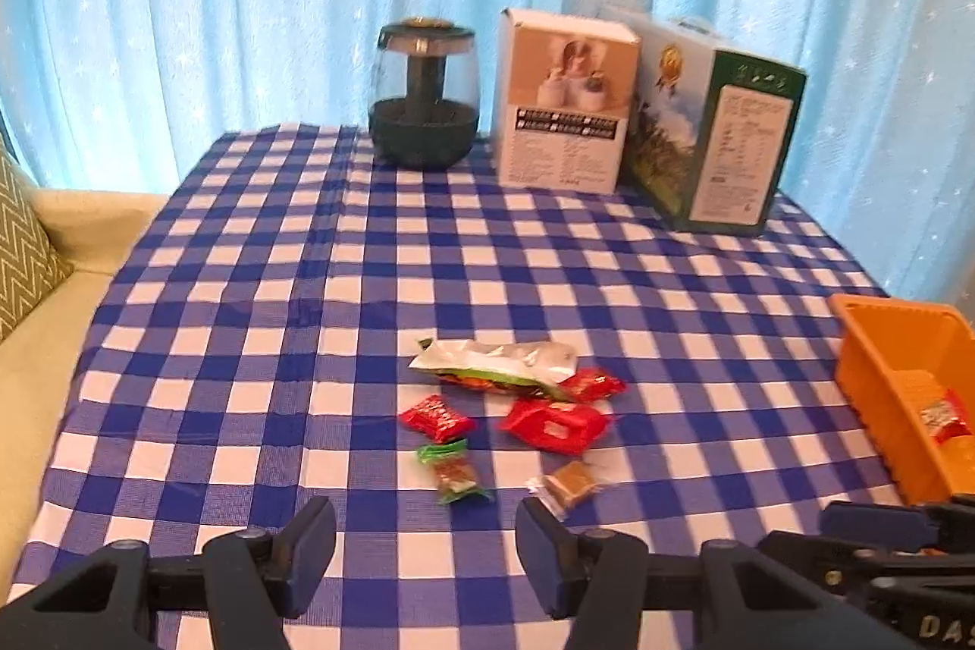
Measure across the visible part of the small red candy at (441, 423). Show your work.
True span ≈ 3.3 cm
Endpoints: (416, 405), (459, 437)
Apparent span = √((459 − 416)² + (437 − 405)²) = 54 px
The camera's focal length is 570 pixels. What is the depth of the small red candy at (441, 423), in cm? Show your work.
Distance from the camera = focal length × true span ÷ apparent span = 570 × 3.3 ÷ 54 = 34.8 cm
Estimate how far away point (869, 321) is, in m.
0.37
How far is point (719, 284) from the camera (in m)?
0.47
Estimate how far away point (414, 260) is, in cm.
46.7
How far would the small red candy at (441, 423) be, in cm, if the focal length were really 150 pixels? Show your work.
Distance from the camera = focal length × true span ÷ apparent span = 150 × 3.3 ÷ 54 = 9.2 cm
